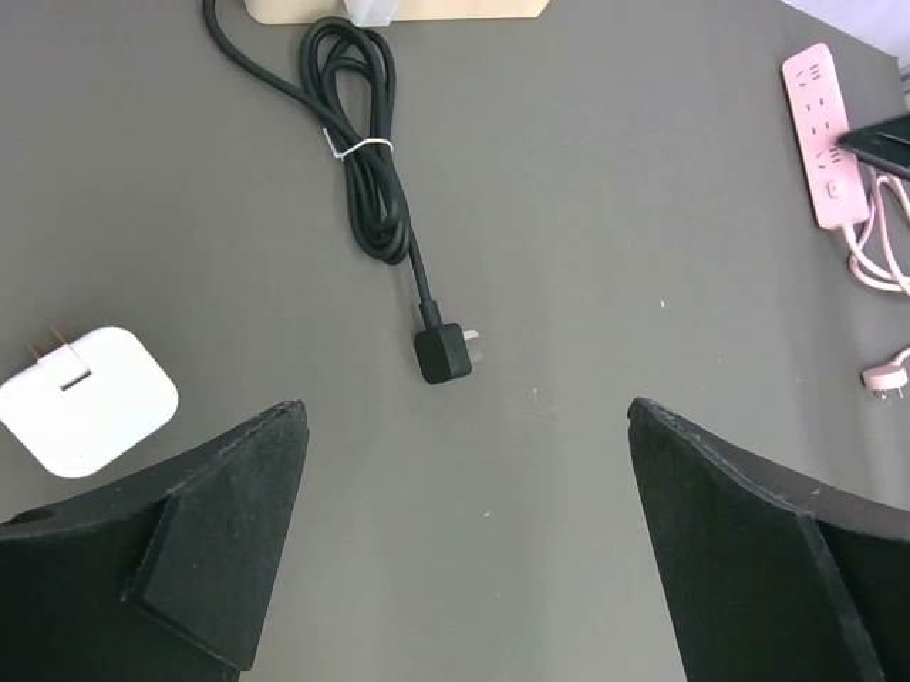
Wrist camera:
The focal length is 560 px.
What's the biggest dimension of the pink socket block at x=811, y=77? (in centimetres) A rough figure will do. 20 centimetres
